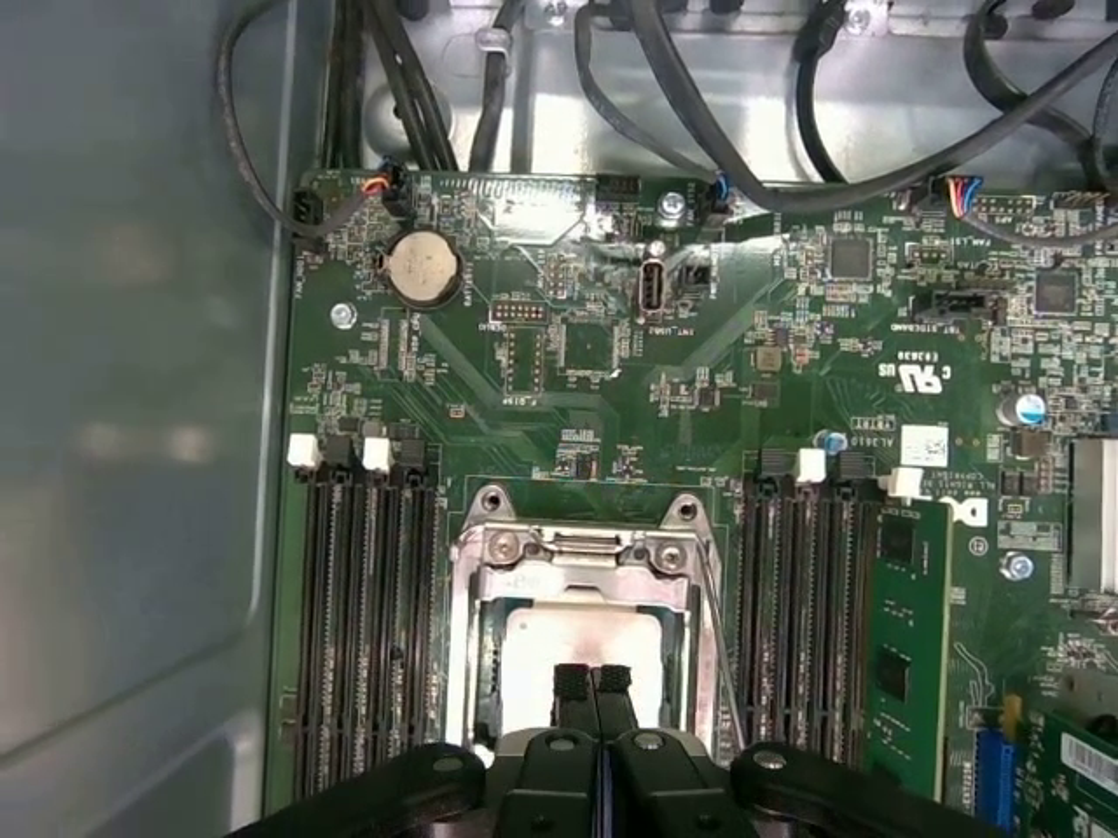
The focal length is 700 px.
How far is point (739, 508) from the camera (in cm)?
19.6
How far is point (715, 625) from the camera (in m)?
0.194
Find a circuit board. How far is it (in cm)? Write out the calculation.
Pixel: (626, 350)
Edges: (284, 491), (1068, 493)
Apparent size = √((1068 − 284)² + (493 − 491)²) = 784 px
Physical size ≈ 22.3 cm
Depth = focal length × physical size ÷ apparent size = 700 × 22.3 ÷ 784 = 19.9 cm
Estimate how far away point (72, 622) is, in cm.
12.5
